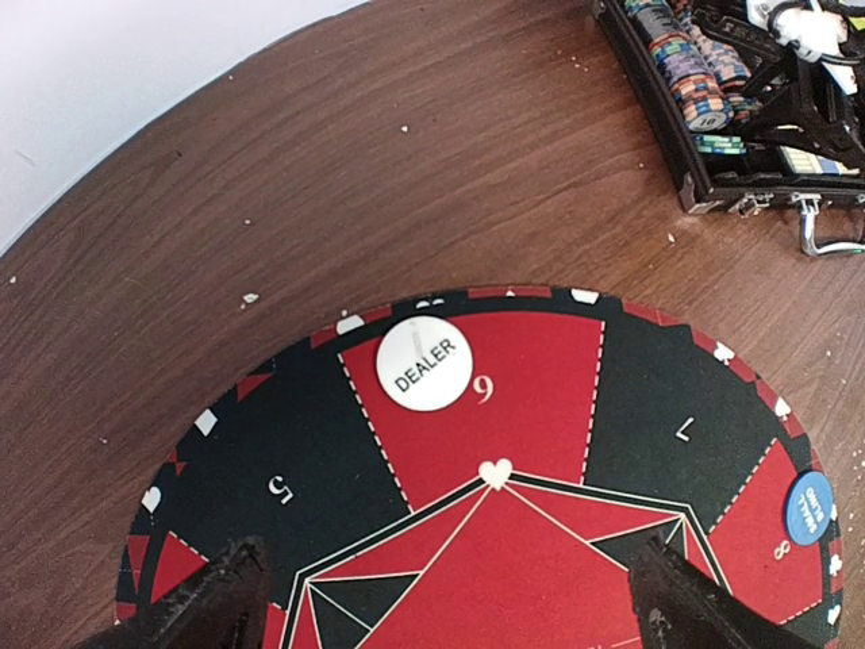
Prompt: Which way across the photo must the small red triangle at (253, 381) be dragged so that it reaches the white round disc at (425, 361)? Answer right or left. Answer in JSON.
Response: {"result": "right"}

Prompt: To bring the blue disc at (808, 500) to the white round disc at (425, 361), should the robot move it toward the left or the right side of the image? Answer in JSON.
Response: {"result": "left"}

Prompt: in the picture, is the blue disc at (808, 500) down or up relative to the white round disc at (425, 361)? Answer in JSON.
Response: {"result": "down"}

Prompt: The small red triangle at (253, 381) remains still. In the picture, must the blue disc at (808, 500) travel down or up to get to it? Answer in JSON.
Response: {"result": "up"}

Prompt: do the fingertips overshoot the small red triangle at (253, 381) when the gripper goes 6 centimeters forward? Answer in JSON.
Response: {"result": false}

